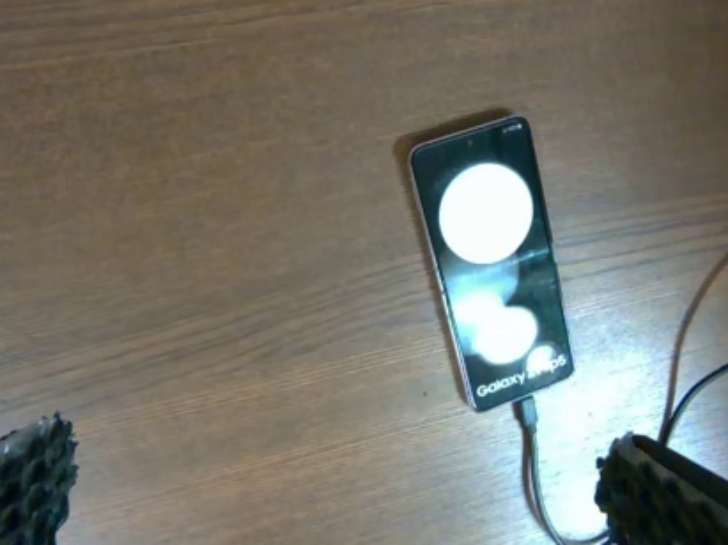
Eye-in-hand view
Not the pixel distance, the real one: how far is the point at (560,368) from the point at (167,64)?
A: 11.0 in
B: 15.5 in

A

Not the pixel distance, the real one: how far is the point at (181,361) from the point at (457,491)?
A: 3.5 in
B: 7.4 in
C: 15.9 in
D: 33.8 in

B

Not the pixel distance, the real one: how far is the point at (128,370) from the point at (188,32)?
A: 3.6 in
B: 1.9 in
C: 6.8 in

C

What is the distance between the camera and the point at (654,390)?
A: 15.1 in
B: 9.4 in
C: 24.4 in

A

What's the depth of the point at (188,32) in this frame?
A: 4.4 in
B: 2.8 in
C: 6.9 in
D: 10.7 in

D

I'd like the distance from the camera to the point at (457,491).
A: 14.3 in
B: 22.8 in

A

